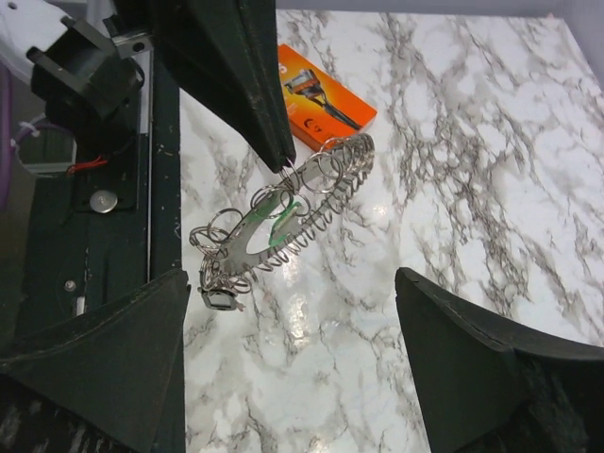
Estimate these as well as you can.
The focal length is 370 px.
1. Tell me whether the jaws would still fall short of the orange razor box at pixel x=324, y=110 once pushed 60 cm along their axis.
no
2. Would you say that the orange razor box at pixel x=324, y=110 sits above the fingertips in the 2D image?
yes
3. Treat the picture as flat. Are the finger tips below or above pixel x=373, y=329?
above
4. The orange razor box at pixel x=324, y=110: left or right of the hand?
right
